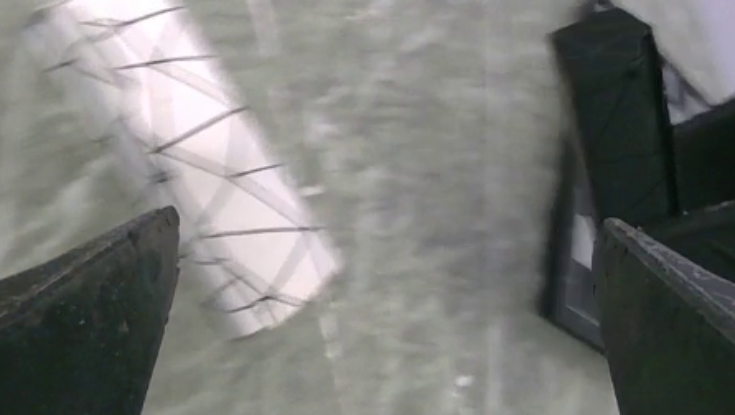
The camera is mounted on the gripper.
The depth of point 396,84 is 44.2 cm.
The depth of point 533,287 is 47.6 cm.
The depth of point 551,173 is 52.3 cm.
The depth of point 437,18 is 48.5 cm.
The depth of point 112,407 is 12.4 cm.
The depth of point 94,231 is 31.0 cm.
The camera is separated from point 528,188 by 50.0 cm.
